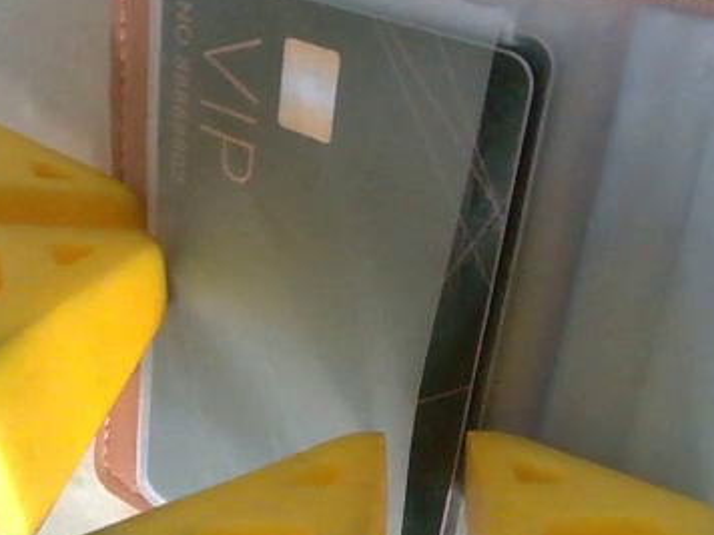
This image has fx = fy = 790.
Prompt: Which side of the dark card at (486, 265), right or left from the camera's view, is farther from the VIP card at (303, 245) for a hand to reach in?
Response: right

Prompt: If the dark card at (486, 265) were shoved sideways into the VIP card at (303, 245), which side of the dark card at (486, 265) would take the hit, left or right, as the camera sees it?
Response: left

